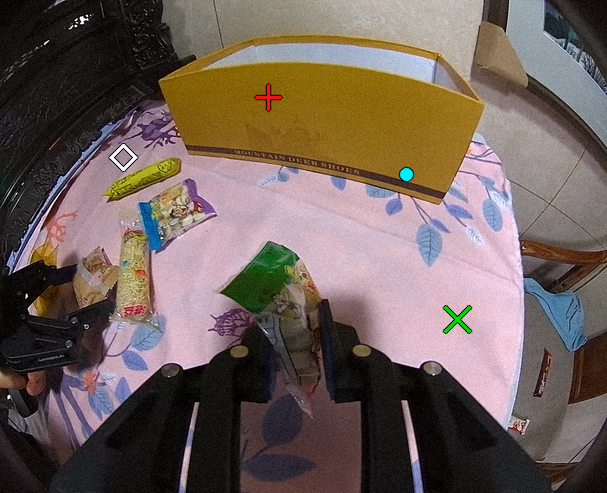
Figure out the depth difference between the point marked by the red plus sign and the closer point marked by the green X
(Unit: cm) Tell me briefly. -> Roughly 2.7cm.
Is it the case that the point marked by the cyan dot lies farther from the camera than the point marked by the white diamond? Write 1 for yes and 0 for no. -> 0
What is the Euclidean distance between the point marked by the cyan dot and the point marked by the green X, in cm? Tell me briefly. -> Around 13.6cm.
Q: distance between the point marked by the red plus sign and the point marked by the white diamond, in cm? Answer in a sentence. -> I get 33.6cm.
